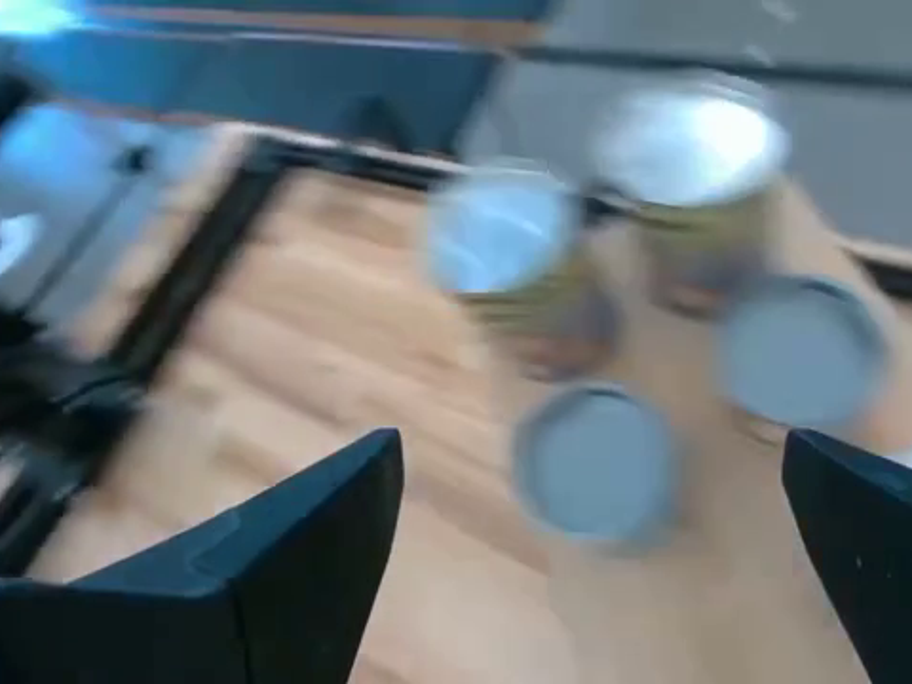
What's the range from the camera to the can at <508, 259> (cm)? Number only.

25.2

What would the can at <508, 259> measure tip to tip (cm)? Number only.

11.3

